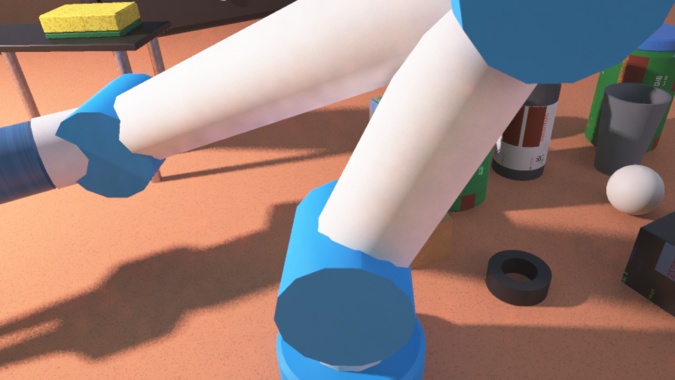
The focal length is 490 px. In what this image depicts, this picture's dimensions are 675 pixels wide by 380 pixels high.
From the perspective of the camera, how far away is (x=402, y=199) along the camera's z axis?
26.4 cm

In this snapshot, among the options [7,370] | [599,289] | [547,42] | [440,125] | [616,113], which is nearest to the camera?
[547,42]

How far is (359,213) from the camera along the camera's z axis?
278 mm

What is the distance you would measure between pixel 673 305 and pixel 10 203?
2.399 ft

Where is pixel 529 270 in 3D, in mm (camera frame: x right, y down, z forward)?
(181, 75, 458)

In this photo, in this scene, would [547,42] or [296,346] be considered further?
[296,346]

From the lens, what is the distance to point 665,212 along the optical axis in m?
0.54

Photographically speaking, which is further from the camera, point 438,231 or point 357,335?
point 438,231

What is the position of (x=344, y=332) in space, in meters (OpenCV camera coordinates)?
(0.004, 0.088, 0.302)

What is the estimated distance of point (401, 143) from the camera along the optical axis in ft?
0.83

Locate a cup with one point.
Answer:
(627, 124)

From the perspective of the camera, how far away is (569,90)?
843 mm

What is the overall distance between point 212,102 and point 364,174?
0.426ft

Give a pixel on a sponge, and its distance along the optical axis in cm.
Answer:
[91, 20], 55.8 cm

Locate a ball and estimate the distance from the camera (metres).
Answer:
(635,189), 0.508 metres

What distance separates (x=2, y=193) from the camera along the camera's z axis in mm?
413

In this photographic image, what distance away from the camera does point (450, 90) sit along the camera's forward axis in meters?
0.23

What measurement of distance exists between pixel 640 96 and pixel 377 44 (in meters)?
0.49

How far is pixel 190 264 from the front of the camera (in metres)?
0.50

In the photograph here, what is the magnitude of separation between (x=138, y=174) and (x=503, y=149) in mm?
417
